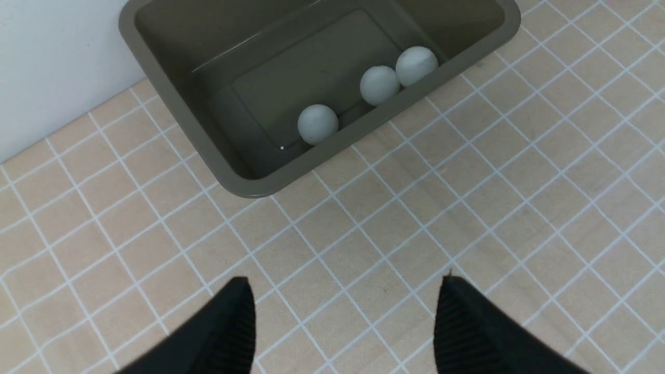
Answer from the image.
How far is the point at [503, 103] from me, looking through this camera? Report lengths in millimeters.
494

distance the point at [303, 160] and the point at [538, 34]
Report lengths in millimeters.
333

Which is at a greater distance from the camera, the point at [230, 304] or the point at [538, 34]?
point at [538, 34]

